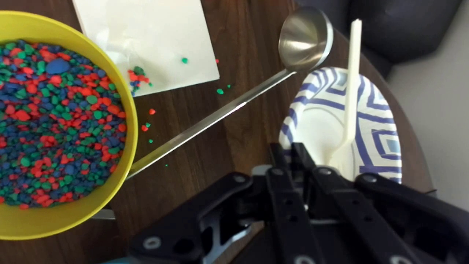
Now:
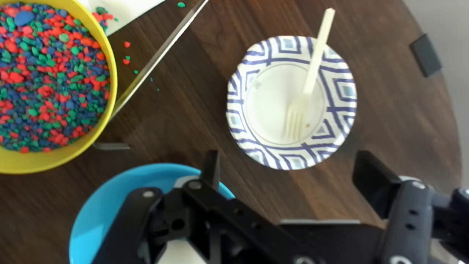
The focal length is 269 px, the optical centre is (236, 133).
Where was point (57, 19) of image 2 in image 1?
[91, 78]
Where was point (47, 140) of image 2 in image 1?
[28, 196]
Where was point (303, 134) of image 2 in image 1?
hidden
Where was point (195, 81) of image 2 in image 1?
[206, 168]
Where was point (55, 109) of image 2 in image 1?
[52, 169]
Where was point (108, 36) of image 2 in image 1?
[135, 98]
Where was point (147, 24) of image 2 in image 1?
[179, 97]
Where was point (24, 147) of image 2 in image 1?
[0, 196]
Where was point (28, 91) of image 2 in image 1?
[29, 131]
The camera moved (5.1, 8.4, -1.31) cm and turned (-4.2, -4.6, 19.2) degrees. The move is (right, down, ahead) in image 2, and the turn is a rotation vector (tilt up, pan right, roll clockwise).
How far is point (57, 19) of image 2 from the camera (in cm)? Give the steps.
Same point in image 1: (91, 78)
Lens distortion: small
Without the rotation = (91, 78) rotated by (4.2, 4.6, -19.2) degrees = (103, 106)
Shift in y = 106 - 19 = 87 px
Pixels from centre = 106 - 133 = -27 px
Depth = (focal length · move down - pixels from centre · move ahead) / shift = (269 · 8.4 - (-27) · (-1.31)) / 87 = (2259.6 - 35.37) / 87 = 2224.23 / 87 = 25.6 cm
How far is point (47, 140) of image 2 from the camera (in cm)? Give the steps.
Same point in image 1: (28, 196)
Lens distortion: small
Without the rotation = (28, 196) rotated by (4.2, 4.6, -19.2) degrees = (90, 230)
Shift in y = 230 - 140 = 90 px
Pixels from centre = 230 - 133 = 97 px
Depth = (focal length · move down - pixels from centre · move ahead) / shift = (269 · 8.4 - 97 · (-1.31)) / 90 = (2259.6 - (-127.07)) / 90 = 2386.67 / 90 = 26.5 cm
